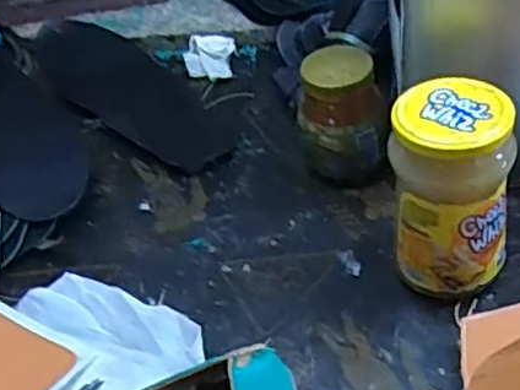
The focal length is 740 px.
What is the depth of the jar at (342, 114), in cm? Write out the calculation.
Edges: (342, 44), (341, 184)
Physical span ≈ 11.1 cm
Apparent span = √((342 - 341)² + (184 - 44)²) = 140 px
Distance from the camera = focal length × physical span / apparent span = 740 × 11.1 / 140 = 58.7 cm
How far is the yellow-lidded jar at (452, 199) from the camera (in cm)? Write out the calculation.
Edges: (452, 77), (452, 297)
Physical span ≈ 14.5 cm
Apparent span = 297 - 77 = 220 px
Distance from the camera = focal length × physical span / apparent span = 740 × 14.5 / 220 = 48.8 cm
